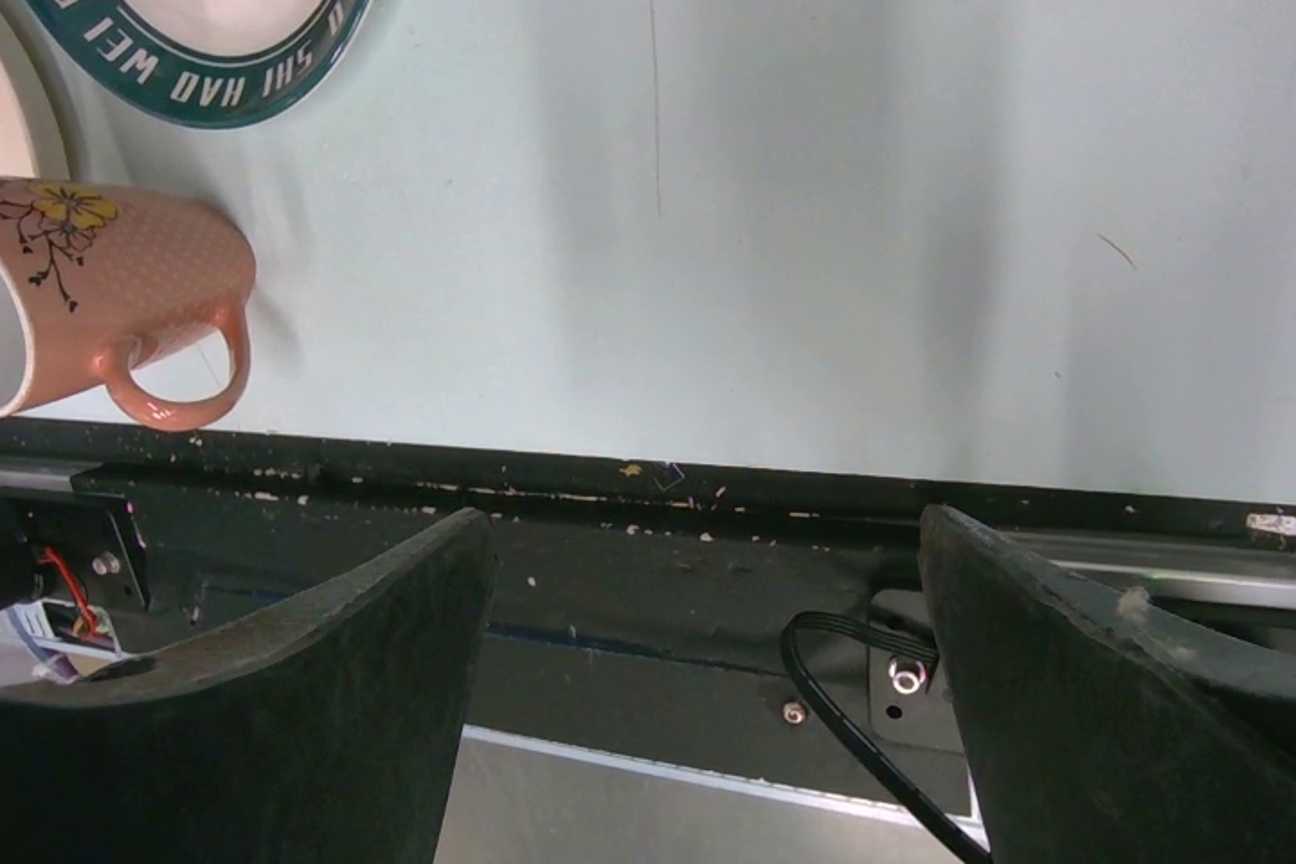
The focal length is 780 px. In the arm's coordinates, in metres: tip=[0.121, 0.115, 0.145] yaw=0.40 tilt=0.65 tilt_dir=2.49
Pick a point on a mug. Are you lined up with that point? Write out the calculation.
Mug: pixel (94, 274)
Spot straight below the gripper: (846, 362)
Error right in the picture: about -0.248 m
Error up in the picture: about 0.031 m
Picture right, in the arm's axes = (cos(yaw), sin(yaw)) = (cos(0.40), sin(0.40)) = (0.921, 0.389)
Picture up, in the arm's axes = (-sin(yaw), cos(yaw)) = (-0.389, 0.921)
Move = error right * picture right + error up * picture up = -0.248 * (0.921, 0.389) + 0.031 * (-0.389, 0.921) = (-0.240, -0.068) m
New position = tip + move = (0.121, 0.115) + (-0.240, -0.068) = (-0.119, 0.047) m
Distance to move = sqrt((-0.240)^2 + (-0.068)^2) = 0.249 m
Lined up (within 0.02 m)? 0.249 >= 0.02, so no
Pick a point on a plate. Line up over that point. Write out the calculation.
Plate: pixel (211, 63)
Spot straight below the gripper: (846, 362)
Error right in the picture: about -0.252 m
Error up in the picture: about 0.105 m
Picture right, in the arm's axes = (cos(yaw), sin(yaw)) = (cos(0.40), sin(0.40)) = (0.921, 0.389)
Picture up, in the arm's axes = (-sin(yaw), cos(yaw)) = (-0.389, 0.921)
Move = error right * picture right + error up * picture up = -0.252 * (0.921, 0.389) + 0.105 * (-0.389, 0.921) = (-0.273, -0.001) m
New position = tip + move = (0.121, 0.115) + (-0.273, -0.001) = (-0.152, 0.114) m
Distance to move = sqrt((-0.273)^2 + (-0.001)^2) = 0.273 m
Lined up before the move (within 0.02 m)? 0.273 >= 0.02, so no
